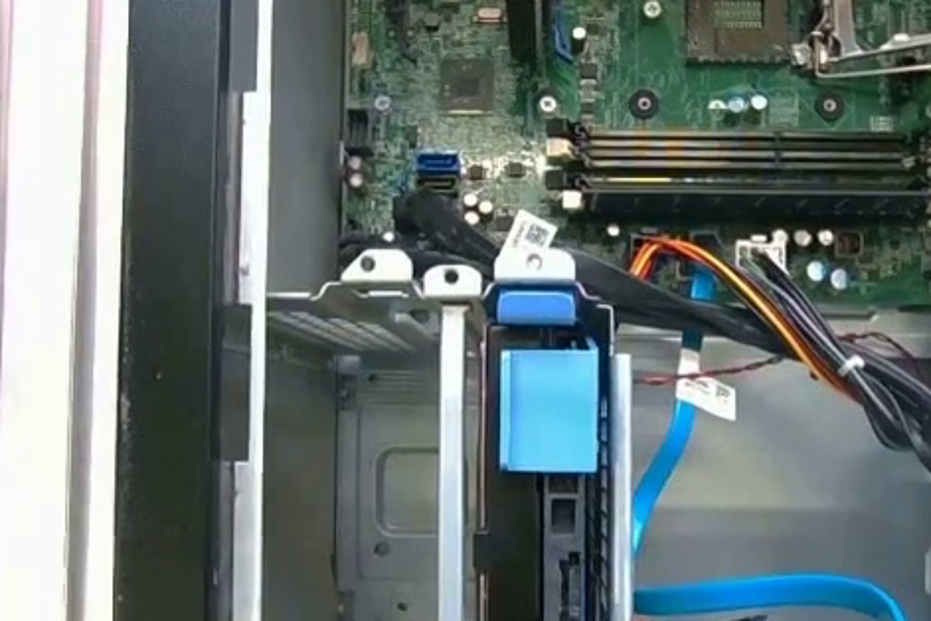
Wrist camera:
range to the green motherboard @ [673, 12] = 12.4 inches
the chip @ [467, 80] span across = 0.8 inches
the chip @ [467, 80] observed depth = 12.4 inches
